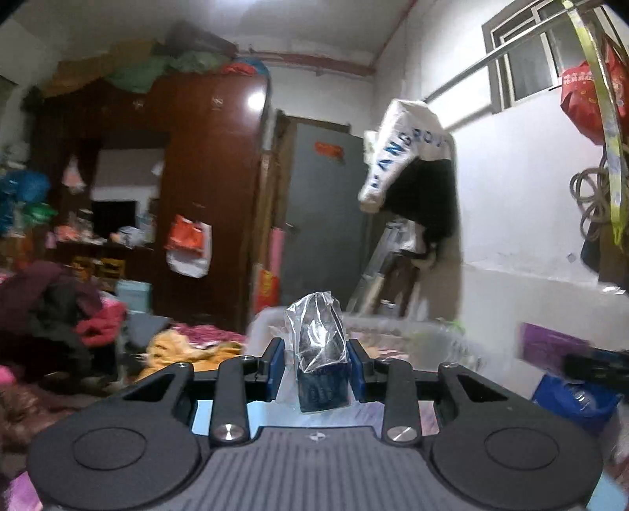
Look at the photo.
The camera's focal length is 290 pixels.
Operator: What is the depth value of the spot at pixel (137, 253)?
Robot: 2.16 m.
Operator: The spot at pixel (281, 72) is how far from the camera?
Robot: Maybe 2.55 m.
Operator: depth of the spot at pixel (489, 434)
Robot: That's 0.05 m.
